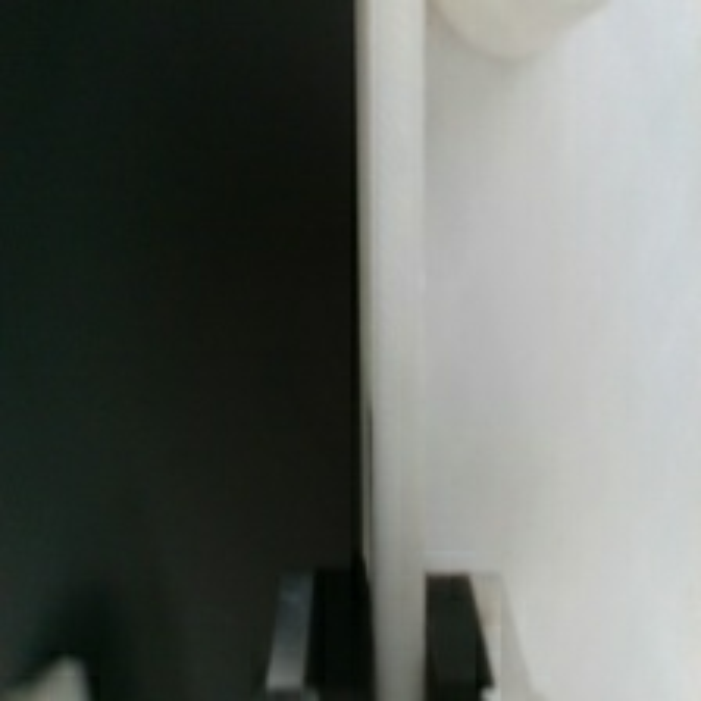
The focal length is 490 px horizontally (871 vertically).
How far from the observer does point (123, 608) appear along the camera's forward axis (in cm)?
16.0

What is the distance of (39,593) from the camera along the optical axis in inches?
6.21

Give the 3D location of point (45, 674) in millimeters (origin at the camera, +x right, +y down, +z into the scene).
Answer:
(-99, 59, 158)

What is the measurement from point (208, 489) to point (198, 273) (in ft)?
0.129

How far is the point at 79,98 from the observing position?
152 mm

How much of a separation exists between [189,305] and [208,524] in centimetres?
4.1

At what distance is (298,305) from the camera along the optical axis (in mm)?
161

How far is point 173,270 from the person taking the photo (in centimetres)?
15.7

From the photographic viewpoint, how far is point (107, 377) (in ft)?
0.514

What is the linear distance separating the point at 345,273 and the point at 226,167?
42 mm

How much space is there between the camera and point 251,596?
0.538 feet

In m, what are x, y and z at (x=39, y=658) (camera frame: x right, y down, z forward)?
(-0.101, 0.057, 0.158)

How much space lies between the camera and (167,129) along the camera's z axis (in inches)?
6.09

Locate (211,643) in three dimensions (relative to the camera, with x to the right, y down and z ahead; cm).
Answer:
(-4.8, 5.5, 16.3)

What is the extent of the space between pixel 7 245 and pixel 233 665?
102 millimetres

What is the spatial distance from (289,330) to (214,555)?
0.158 feet

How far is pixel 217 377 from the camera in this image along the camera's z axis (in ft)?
0.524

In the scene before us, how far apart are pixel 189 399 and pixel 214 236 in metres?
0.031
